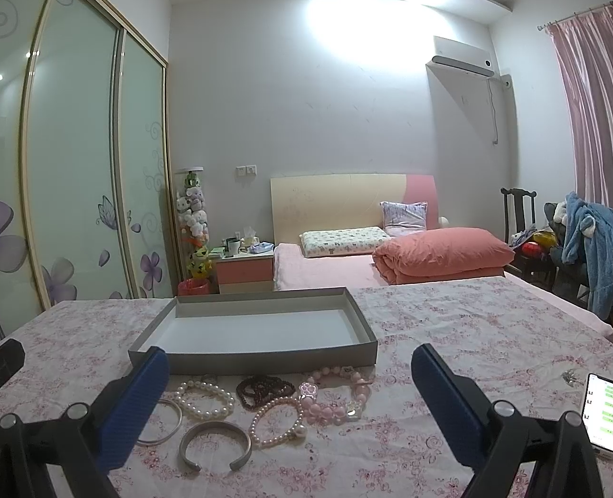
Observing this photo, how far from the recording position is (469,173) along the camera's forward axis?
2579mm

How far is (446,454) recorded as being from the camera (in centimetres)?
19.0

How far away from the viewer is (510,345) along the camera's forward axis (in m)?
0.340

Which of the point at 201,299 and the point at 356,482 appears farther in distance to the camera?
the point at 201,299

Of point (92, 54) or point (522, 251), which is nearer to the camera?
point (92, 54)

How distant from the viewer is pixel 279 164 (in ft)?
7.963

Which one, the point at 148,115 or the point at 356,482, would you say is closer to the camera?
the point at 356,482

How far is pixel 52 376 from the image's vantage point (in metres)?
0.281

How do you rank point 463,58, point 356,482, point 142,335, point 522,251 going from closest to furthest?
point 356,482 → point 142,335 → point 522,251 → point 463,58

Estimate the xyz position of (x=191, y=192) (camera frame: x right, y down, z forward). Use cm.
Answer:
(-91.8, -46.4, 218.8)

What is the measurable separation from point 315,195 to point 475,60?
2333 mm

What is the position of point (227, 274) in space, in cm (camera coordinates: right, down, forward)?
(-61.4, 19.2, 220.4)

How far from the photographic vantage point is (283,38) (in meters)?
2.208

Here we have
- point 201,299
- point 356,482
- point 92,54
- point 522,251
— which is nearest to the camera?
point 356,482

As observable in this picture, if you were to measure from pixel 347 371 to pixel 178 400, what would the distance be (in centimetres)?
20.6

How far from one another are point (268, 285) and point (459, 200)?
201.6 centimetres

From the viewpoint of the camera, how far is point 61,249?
38.36 inches

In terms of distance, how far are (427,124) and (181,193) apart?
91.96 inches

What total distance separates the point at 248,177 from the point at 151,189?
0.829 meters

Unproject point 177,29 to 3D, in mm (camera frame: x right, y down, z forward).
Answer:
(-1220, -2208, 2069)

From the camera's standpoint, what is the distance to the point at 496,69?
2392mm

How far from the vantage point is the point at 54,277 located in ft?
2.957

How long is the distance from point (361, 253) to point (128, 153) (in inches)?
69.33
